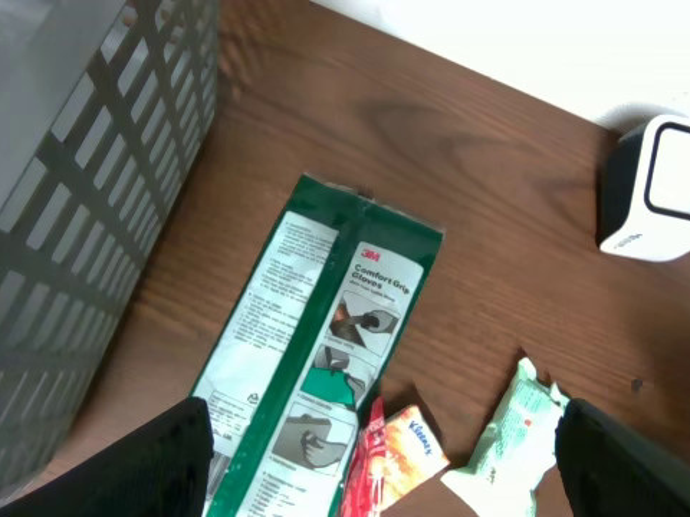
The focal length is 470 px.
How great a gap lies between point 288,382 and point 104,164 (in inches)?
8.37

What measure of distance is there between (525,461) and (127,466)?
359 mm

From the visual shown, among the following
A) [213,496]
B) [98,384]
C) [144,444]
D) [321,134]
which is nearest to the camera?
[144,444]

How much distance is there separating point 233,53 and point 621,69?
37.6 centimetres

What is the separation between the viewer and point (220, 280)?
0.40m

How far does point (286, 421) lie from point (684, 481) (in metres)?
0.32

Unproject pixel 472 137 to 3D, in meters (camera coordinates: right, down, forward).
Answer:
(0.132, -0.125, 0.472)

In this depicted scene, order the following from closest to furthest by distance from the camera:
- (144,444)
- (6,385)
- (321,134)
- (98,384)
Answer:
(144,444) < (6,385) < (98,384) < (321,134)

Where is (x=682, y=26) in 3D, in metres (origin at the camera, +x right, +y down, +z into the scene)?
(0.285, -0.197, 0.370)

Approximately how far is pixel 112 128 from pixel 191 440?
16.2 cm

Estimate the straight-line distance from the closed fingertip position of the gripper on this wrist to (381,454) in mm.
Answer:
269

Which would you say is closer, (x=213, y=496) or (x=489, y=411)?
(x=213, y=496)

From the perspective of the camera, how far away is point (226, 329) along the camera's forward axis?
381 millimetres

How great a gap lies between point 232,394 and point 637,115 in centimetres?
48.7

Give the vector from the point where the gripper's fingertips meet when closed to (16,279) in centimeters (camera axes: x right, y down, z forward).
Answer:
(-12.3, -2.6, 8.0)

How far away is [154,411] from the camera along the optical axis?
36.5 centimetres

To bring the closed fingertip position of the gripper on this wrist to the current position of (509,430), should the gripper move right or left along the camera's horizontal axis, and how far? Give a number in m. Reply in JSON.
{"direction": "right", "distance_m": 0.126}

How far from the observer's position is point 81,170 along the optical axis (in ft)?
0.63

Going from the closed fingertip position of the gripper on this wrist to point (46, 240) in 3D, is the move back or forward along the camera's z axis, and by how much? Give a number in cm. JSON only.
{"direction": "forward", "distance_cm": 8.9}

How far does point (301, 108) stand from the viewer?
1.483ft

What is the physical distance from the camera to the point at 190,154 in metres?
0.36

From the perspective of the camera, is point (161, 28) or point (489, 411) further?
point (489, 411)

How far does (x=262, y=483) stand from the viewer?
1.104 ft

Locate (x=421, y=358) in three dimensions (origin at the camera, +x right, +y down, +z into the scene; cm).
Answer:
(6.8, 8.7, 40.4)

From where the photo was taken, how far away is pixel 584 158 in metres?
0.48

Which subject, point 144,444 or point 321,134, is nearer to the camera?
point 144,444

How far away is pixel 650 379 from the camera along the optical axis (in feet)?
1.41
